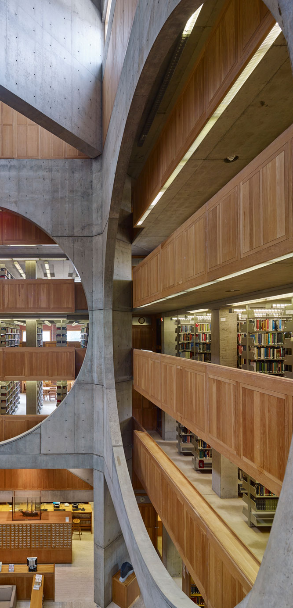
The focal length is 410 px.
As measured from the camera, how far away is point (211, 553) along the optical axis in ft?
17.5

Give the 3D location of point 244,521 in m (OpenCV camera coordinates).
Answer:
(1.51, 3.38, 6.38)

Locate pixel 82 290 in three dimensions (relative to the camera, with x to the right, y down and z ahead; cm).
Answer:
(-189, -40, 1227)

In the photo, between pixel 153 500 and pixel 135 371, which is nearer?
pixel 153 500

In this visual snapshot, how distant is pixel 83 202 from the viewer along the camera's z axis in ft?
35.1

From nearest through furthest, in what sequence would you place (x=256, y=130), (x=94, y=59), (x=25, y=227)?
(x=256, y=130) < (x=94, y=59) < (x=25, y=227)

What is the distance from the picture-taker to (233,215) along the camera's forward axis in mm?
4156

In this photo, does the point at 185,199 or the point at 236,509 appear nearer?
the point at 236,509

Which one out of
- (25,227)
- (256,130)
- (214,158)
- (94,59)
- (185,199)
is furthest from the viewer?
(25,227)

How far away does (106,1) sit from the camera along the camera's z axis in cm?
969

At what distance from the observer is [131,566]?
10.6 metres

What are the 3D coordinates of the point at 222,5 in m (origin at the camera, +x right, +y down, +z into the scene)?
(0.86, -3.38, 4.68)

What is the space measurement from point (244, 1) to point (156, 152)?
3.87 metres

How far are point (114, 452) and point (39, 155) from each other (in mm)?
7585

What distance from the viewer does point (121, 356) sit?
10844 mm

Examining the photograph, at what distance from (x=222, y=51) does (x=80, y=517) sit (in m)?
13.2

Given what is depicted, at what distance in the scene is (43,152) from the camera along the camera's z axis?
1079 centimetres

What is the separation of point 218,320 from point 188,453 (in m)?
4.20

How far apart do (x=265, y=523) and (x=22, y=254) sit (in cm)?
1078

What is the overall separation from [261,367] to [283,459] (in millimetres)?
4394

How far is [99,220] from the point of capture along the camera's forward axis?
1053 centimetres

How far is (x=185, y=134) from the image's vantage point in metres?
5.58

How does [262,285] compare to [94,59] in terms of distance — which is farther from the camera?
[94,59]
